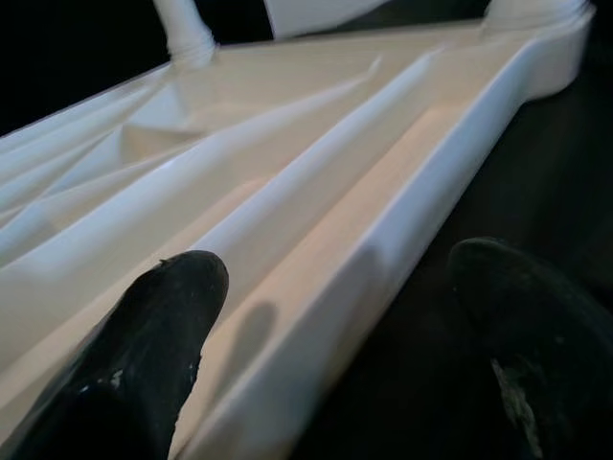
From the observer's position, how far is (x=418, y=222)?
152mm

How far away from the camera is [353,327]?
0.423 feet

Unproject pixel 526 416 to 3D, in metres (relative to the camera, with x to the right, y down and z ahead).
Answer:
(0.040, 0.035, 0.071)

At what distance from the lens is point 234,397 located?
91mm

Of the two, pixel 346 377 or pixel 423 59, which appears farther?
pixel 423 59

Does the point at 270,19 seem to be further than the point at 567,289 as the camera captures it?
Yes

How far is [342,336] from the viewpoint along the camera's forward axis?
0.412 ft

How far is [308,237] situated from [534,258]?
99 mm

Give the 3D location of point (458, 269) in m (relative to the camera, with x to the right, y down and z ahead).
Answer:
(0.036, 0.011, 0.093)

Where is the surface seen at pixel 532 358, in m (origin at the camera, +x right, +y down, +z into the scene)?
(0.041, 0.024, 0.070)

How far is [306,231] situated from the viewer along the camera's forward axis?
0.169m

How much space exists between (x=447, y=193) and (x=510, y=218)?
0.091 ft

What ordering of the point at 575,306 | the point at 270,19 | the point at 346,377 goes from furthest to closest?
the point at 270,19 > the point at 346,377 > the point at 575,306

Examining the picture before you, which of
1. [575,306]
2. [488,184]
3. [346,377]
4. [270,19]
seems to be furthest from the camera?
[270,19]

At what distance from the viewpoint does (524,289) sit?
0.077 m

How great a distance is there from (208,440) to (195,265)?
0.122ft

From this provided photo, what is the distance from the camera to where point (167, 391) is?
0.226 ft

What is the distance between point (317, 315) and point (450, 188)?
9.8 cm

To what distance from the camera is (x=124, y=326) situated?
0.201ft

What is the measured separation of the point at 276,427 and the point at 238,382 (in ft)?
0.070

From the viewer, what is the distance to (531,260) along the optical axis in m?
0.079

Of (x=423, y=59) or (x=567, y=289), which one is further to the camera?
(x=423, y=59)
